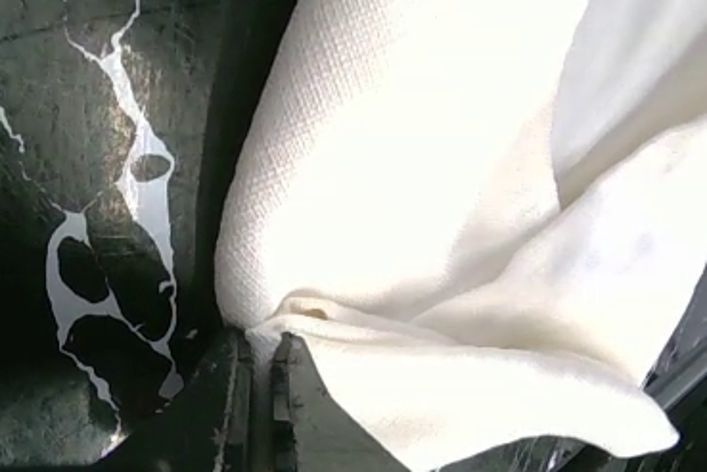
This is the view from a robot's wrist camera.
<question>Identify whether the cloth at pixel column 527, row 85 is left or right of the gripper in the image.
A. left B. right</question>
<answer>B.</answer>
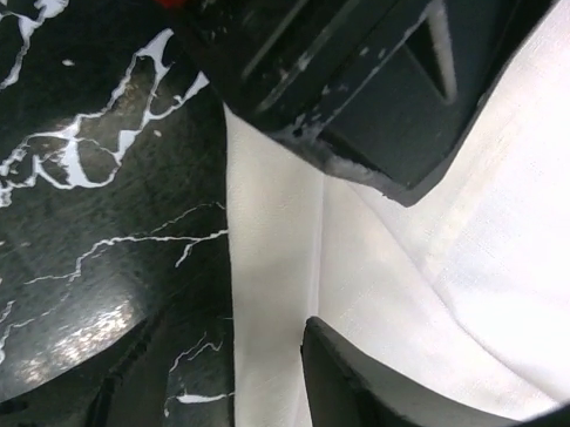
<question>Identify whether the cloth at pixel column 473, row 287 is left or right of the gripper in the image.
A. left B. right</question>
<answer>B.</answer>
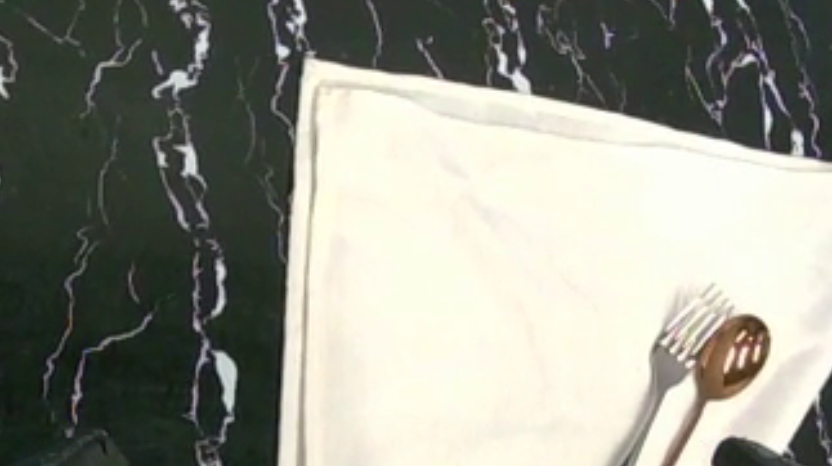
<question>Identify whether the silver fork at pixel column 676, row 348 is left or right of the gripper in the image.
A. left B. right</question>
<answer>B.</answer>
